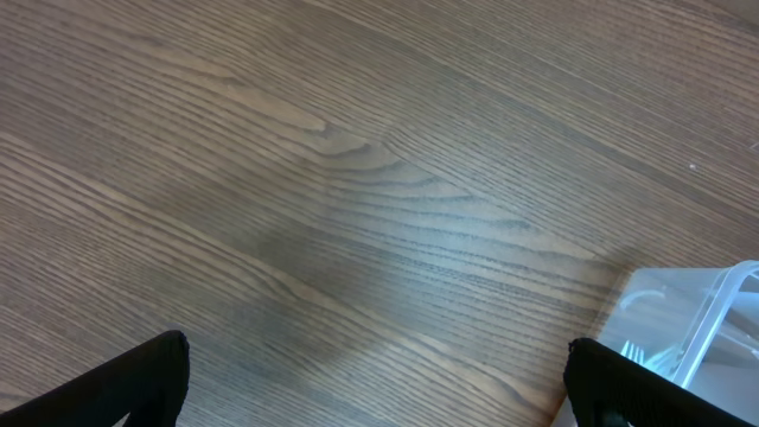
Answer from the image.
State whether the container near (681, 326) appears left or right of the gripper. Right
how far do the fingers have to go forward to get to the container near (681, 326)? About 11.3 centimeters
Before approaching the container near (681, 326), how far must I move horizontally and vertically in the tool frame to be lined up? Right by 18.9 centimeters, down by 9.6 centimeters
